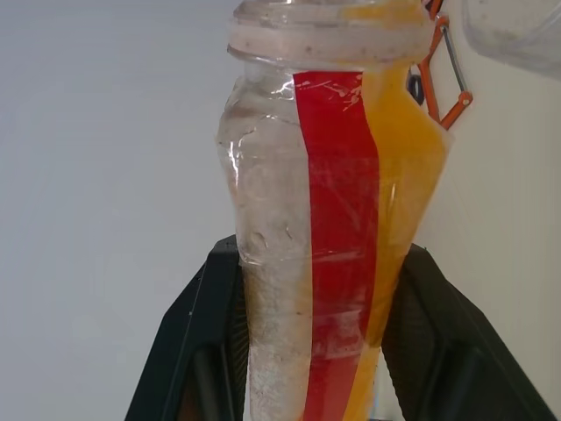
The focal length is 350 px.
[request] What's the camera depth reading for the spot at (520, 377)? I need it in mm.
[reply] 60
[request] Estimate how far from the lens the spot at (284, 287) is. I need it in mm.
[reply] 72
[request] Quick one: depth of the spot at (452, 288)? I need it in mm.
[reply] 67
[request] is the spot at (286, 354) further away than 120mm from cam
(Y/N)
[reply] N
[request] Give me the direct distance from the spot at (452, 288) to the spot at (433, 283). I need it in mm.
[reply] 4
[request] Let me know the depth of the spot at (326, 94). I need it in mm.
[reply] 62
